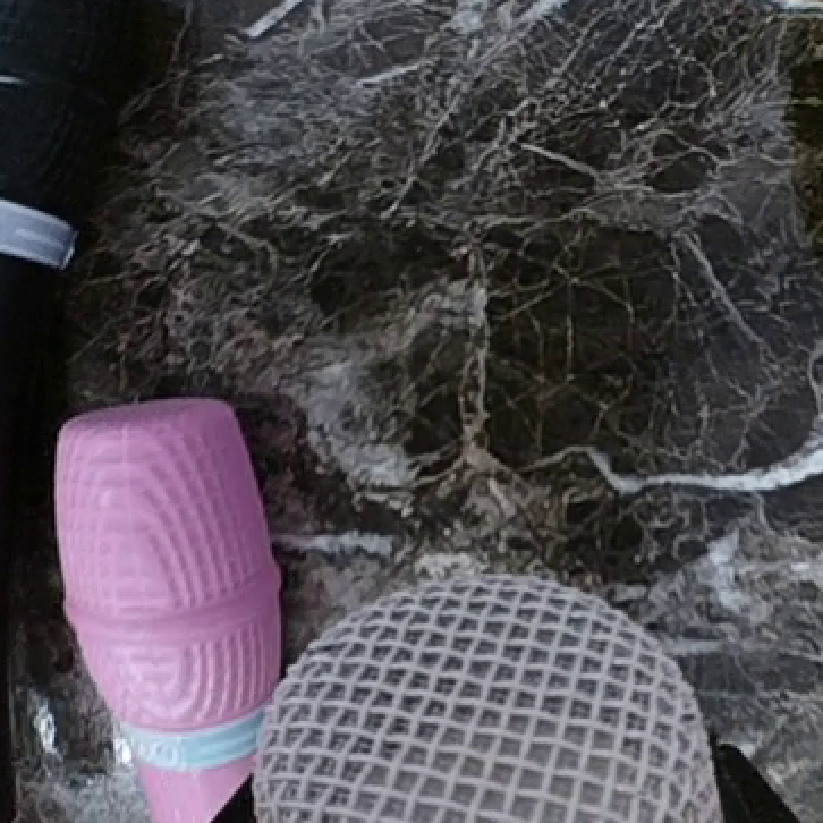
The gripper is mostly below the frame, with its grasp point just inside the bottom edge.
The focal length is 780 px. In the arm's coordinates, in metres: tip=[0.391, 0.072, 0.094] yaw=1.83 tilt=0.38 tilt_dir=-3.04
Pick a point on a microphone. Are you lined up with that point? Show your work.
Microphone: pixel (486, 749)
Going straight down, the gripper lands at: (481, 597)
Error right in the picture ≈ -0.002 m
Error up in the picture ≈ 0.023 m (as if seen from straight overhead; perspective puts the point's pixel below the landing spot)
Picture right, in the arm's axes = (cos(yaw), sin(yaw)) = (cos(1.83), sin(1.83)) = (-0.256, 0.967)
Picture up, in the arm's axes = (-sin(yaw), cos(yaw)) = (-0.967, -0.256)
Move = error right × picture right + error up × picture up = -0.002 × (-0.256, 0.967) + 0.023 × (-0.967, -0.256) = (-0.022, -0.008) m
Goal = tip + move = (0.391, 0.072) + (-0.022, -0.008) = (0.369, 0.064) m
Distance to move = √((-0.022)² + (-0.008)²) = 0.023 m
Lined up (within 0.02 m)? 0.023 ≥ 0.02, so no
